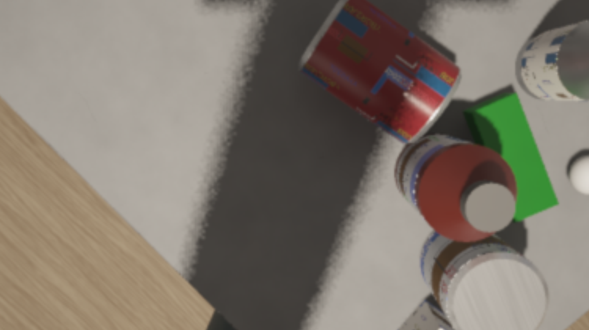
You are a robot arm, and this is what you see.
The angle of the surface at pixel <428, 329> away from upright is 1°.
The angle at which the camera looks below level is 83°.
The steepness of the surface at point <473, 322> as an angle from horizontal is 0°.
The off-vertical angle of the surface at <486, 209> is 90°.
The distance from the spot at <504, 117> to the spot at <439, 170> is 0.124 m.
